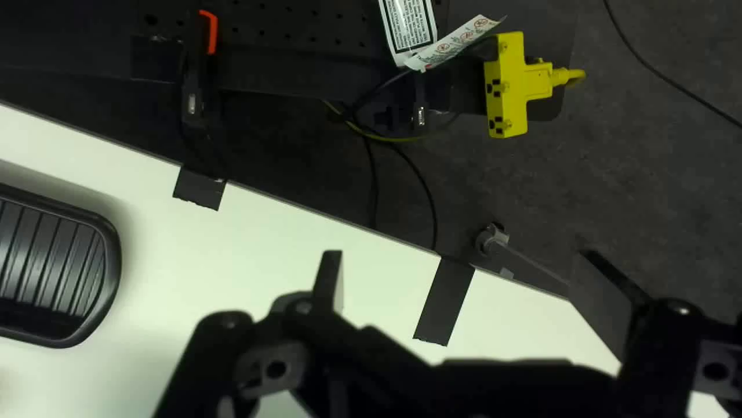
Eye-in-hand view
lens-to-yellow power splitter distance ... 45.7 cm
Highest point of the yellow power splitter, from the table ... 4.2 cm
